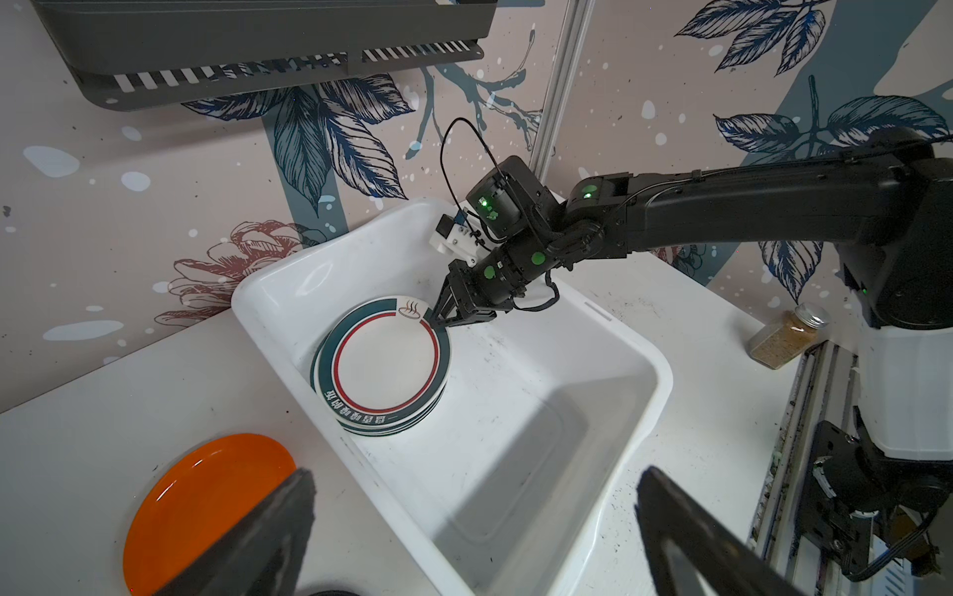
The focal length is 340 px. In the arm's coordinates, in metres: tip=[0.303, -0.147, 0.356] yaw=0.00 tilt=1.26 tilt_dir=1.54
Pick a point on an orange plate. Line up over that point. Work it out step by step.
Orange plate: at (206, 505)
Going straight down, the gripper lands at: (442, 585)
Offset right in the picture: about -0.249 m
Offset up in the picture: about 0.074 m
Picture right, in the arm's axes = (cos(yaw), sin(yaw)) = (cos(0.00), sin(0.00)) = (1.000, 0.000)
Picture up, in the arm's axes = (-sin(yaw), cos(yaw)) = (0.000, 1.000)
Move = offset right * picture right + offset up * picture up = -0.249 * (1.000, 0.000) + 0.074 * (0.000, 1.000) = (-0.249, 0.074) m
Goal = tip + move = (0.303, -0.147) + (-0.249, 0.074) = (0.054, -0.073) m
Length of the move = sqrt((-0.249)^2 + 0.074^2) = 0.260 m
Already lined up (within 0.02 m)? 0.260 >= 0.02, so no
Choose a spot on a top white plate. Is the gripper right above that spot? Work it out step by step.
Top white plate: at (383, 355)
Going straight down, the gripper lands at: (442, 585)
Offset right in the picture: about -0.094 m
Offset up in the picture: about 0.253 m
Picture right, in the arm's axes = (cos(yaw), sin(yaw)) = (cos(0.00), sin(0.00)) = (1.000, 0.000)
Picture up, in the arm's axes = (-sin(yaw), cos(yaw)) = (0.000, 1.000)
Move = offset right * picture right + offset up * picture up = -0.094 * (1.000, 0.000) + 0.253 * (0.000, 1.000) = (-0.094, 0.253) m
Goal = tip + move = (0.303, -0.147) + (-0.094, 0.253) = (0.209, 0.106) m
Length of the move = sqrt((-0.094)^2 + 0.253^2) = 0.270 m
Lined up (within 0.02 m)? 0.270 >= 0.02, so no
